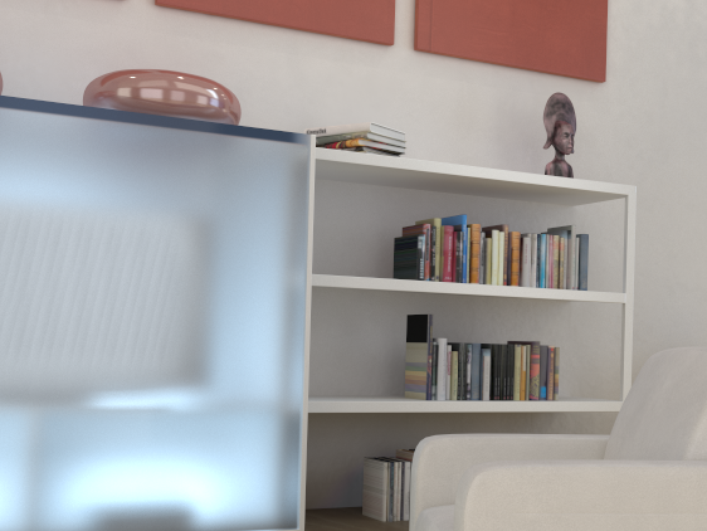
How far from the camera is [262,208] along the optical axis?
3803 millimetres

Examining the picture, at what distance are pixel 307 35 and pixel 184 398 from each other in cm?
173

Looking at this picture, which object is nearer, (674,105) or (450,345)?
(450,345)

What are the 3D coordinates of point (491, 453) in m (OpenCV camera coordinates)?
(0.41, 0.56, 3.28)

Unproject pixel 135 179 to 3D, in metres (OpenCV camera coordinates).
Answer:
(-0.69, -0.27, 3.63)

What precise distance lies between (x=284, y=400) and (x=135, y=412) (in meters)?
0.51

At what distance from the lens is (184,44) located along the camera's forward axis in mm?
4433

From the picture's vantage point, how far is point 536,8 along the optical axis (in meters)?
5.08

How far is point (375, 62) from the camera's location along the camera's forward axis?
4775mm

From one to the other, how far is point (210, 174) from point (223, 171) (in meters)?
0.04

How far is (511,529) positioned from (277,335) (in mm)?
1490

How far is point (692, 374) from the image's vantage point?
9.39 feet

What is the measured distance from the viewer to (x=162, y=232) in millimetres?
3659

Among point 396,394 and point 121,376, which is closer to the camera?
point 121,376

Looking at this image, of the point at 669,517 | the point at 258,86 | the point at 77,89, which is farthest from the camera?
the point at 258,86

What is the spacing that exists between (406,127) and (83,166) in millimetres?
1666

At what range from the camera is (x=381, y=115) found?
15.7 feet

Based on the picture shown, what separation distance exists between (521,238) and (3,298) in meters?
2.08

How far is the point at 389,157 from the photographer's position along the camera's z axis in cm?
426

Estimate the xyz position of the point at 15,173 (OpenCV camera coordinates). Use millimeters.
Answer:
(-1014, -275, 3484)

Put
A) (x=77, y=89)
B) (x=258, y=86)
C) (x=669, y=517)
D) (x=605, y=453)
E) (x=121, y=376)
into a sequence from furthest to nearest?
(x=258, y=86)
(x=77, y=89)
(x=121, y=376)
(x=605, y=453)
(x=669, y=517)

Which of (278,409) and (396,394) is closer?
(278,409)

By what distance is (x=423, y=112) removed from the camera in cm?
486
